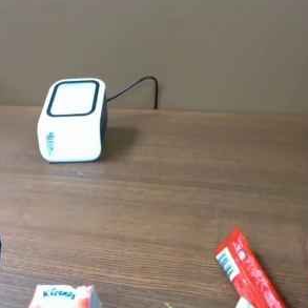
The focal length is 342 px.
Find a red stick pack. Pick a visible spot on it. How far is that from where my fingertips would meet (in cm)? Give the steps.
Where the fingertips would meet: pixel (163, 242), depth ≈ 9.5 cm
Red stick pack: pixel (250, 268), depth ≈ 28.6 cm
Forward = object depth - fingertip depth = 28.6 - 9.5 = 19.1 cm
Right of the fingertips ≈ 7.3 cm
Down from the fingertips ≈ 9.2 cm
Straight-line distance = √(forward² + right² + down²) = √(19.1² + 7.3² + 9.2²) = 22.4 cm
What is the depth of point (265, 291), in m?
0.265
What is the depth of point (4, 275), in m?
0.317
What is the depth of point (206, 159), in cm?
48.6
